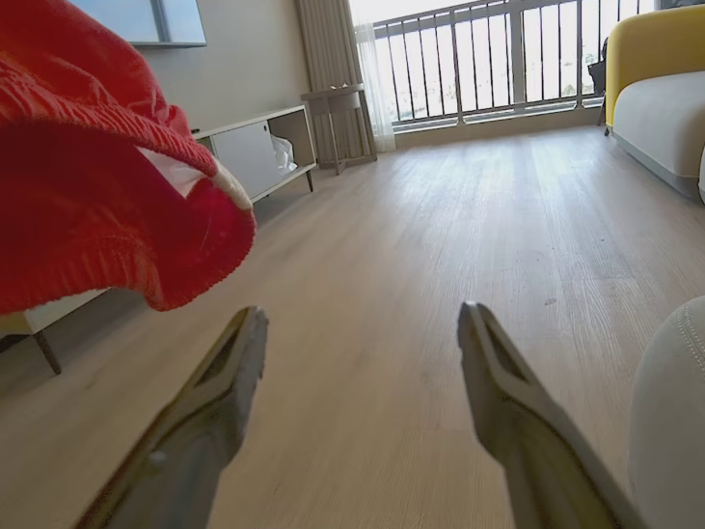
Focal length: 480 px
How far does the point at [386, 223] lie from the point of view of this shot? Answer: 2.00 metres
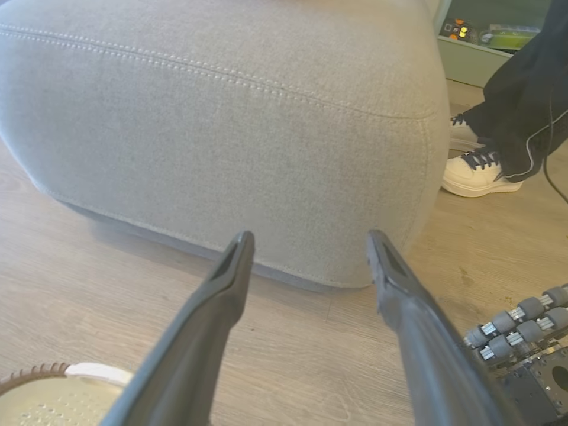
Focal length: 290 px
How far does the point at [151, 98] lie from the point of view of this shot? Answer: 0.28 metres
